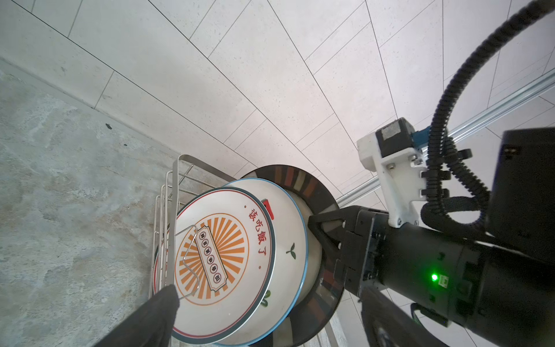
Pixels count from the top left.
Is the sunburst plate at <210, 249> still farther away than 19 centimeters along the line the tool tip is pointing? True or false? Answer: False
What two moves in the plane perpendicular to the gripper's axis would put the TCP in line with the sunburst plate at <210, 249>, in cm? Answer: Left: 7.7 centimeters and down: 10.6 centimeters
